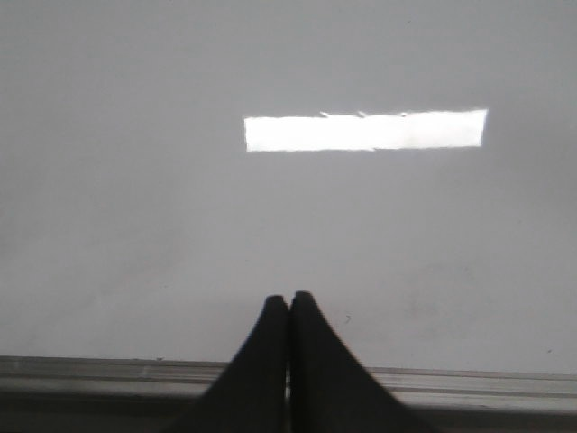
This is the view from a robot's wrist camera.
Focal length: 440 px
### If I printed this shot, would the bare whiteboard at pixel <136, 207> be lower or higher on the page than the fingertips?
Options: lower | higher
higher

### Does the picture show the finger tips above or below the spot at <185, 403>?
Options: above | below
above

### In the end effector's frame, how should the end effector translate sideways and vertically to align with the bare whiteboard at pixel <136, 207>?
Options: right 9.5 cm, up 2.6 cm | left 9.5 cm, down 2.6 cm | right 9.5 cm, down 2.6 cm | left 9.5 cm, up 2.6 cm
left 9.5 cm, down 2.6 cm

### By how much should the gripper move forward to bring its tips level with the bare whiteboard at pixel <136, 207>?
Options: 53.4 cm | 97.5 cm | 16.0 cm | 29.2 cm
16.0 cm

